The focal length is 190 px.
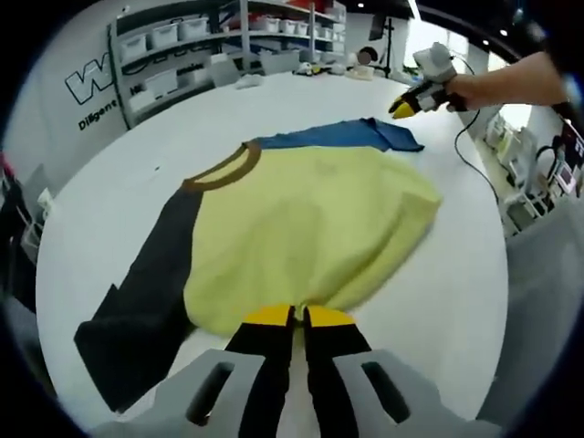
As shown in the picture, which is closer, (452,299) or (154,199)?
(452,299)

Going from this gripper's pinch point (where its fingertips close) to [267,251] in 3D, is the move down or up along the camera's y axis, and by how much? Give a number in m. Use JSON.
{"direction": "up", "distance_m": 0.021}

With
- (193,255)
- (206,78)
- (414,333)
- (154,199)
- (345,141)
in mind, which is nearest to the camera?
(414,333)

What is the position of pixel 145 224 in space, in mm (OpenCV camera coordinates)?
(-201, 9, 202)

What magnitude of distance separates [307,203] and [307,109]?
0.38 metres

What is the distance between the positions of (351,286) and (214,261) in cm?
12.1

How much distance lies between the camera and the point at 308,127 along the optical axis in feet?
1.20

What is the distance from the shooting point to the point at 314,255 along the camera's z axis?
0.491 ft

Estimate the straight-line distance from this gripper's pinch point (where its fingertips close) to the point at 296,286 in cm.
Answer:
1.0

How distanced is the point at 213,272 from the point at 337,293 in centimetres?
10.5

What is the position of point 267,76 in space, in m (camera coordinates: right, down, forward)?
(-0.180, -0.912, 0.993)

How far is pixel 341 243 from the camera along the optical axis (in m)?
0.15

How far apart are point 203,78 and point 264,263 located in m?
2.31

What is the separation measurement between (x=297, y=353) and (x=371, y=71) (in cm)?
192.7

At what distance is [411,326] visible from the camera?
127 millimetres

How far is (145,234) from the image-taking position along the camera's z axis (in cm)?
19.1

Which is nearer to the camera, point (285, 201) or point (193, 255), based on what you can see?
point (193, 255)

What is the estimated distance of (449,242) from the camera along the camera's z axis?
0.18 m

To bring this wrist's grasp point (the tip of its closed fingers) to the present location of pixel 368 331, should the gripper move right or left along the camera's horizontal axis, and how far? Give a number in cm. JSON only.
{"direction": "right", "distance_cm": 6.1}

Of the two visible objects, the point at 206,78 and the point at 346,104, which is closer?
the point at 346,104

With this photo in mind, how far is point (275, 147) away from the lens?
0.30 metres

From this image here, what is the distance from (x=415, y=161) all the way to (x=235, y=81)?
2138mm

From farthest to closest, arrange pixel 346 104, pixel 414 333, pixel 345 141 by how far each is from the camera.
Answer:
pixel 346 104 > pixel 345 141 > pixel 414 333

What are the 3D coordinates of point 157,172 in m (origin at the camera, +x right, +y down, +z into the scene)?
(-0.252, -0.083, 0.281)

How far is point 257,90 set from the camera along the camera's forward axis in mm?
648

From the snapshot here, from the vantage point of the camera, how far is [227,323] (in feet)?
0.41

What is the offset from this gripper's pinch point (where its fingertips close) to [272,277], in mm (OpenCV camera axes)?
(-16, -3, 25)
